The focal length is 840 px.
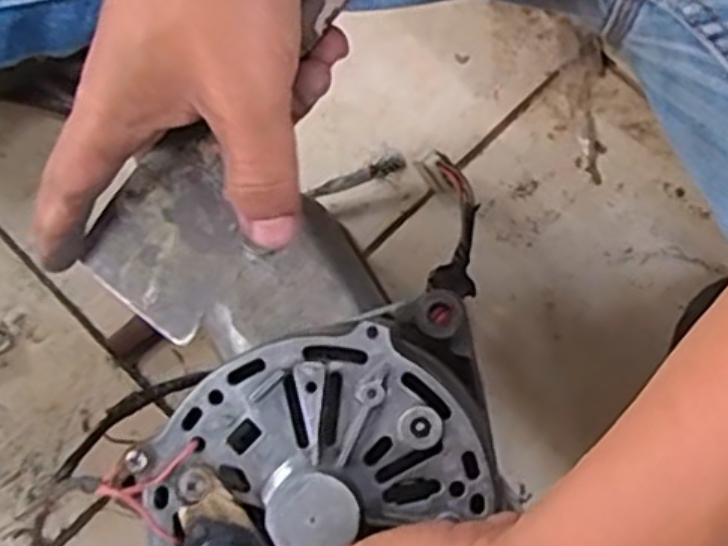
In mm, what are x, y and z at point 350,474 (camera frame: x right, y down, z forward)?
(-5, 79, 328)

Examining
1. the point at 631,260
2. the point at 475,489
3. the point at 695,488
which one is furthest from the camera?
the point at 631,260

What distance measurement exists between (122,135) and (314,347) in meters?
0.105

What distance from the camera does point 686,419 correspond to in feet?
0.725

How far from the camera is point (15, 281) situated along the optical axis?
2.047ft

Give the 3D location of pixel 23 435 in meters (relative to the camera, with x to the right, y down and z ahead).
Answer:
(-0.225, 0.109, 0.590)

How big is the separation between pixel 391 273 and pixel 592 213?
15.2 cm

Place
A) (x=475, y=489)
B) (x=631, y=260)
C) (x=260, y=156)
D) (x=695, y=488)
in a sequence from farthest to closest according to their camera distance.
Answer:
(x=631, y=260) > (x=475, y=489) > (x=260, y=156) > (x=695, y=488)

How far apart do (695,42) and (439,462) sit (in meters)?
0.190

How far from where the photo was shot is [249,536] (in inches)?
12.77

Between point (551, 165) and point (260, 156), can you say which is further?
point (551, 165)

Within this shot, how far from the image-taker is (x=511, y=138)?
0.621 m

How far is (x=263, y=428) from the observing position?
1.095 feet

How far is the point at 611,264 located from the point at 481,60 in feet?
0.611

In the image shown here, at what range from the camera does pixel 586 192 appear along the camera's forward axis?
1.981ft

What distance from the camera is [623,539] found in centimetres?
22.6

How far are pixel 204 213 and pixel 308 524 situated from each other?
12.1 centimetres

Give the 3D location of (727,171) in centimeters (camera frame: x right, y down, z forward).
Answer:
(13.8, -3.9, 30.7)

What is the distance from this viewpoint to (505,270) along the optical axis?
23.26 inches

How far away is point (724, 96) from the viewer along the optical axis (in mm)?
308

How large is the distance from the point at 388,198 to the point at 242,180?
32.9 cm

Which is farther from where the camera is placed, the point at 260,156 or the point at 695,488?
the point at 260,156
